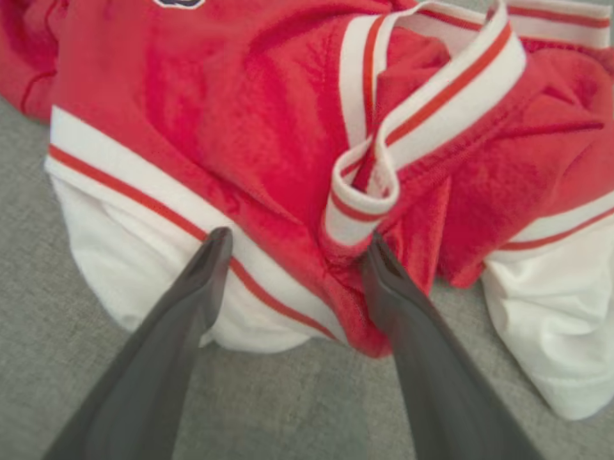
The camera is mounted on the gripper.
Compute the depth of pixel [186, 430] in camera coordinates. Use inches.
Approx. 3.7in.
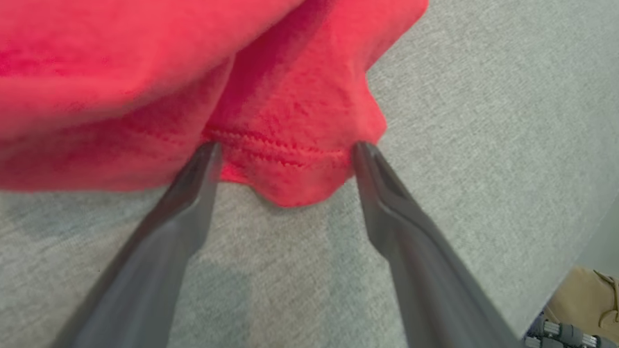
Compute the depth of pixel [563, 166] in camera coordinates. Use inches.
Approx. 6.9in.
